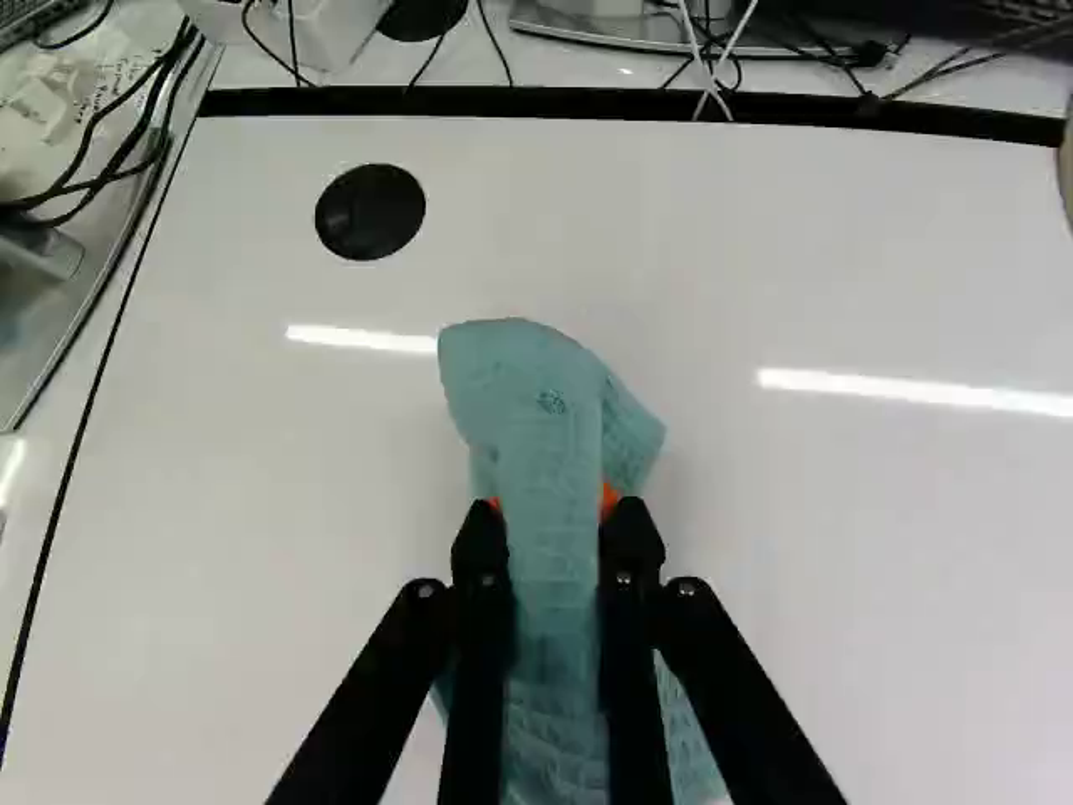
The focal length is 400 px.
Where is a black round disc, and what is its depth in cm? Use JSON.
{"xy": [371, 210], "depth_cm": 31.7}
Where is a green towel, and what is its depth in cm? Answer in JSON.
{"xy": [549, 423], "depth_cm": 12.2}
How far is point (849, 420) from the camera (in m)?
0.26
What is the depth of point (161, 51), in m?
0.43
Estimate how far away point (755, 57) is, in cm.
32.4
